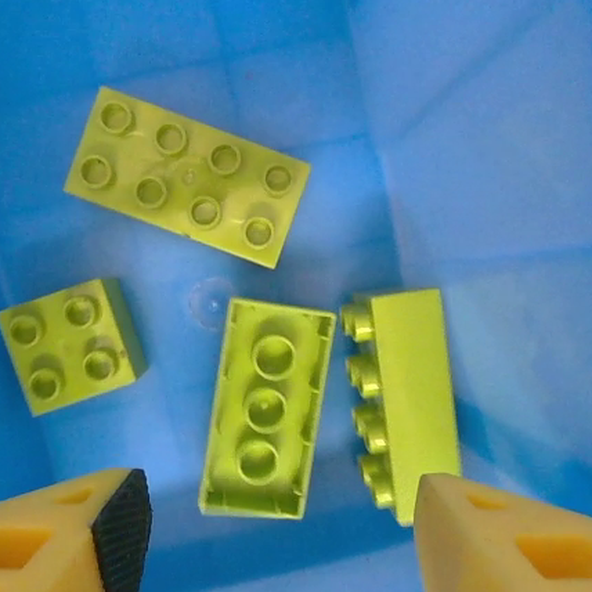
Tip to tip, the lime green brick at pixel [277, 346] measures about 63 millimetres.
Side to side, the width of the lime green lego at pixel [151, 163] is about 31 millimetres.
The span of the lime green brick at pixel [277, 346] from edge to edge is 32 millimetres.
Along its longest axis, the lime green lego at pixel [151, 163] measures 63 millimetres.
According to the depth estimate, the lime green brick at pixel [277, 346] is 165 millimetres from the camera.
